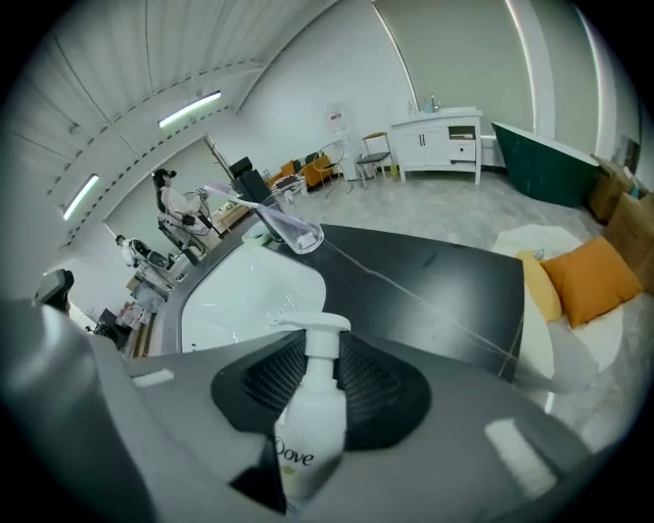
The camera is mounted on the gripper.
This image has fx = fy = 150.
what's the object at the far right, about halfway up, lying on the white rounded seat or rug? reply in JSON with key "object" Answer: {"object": "orange cushion"}
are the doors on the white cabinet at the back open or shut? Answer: shut
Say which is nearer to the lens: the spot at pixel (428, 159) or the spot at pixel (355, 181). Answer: spot at pixel (428, 159)
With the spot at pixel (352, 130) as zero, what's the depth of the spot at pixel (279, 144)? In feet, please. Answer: 4
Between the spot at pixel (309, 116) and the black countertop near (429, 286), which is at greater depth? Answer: spot at pixel (309, 116)
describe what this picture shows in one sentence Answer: A fisheye wrist-camera view of a gripper at a white pump bottle by a black countertop with a white sink, in a big white room with a vanity cabinet, a dark green tub, cushions, cardboard boxes and other robots in the background.
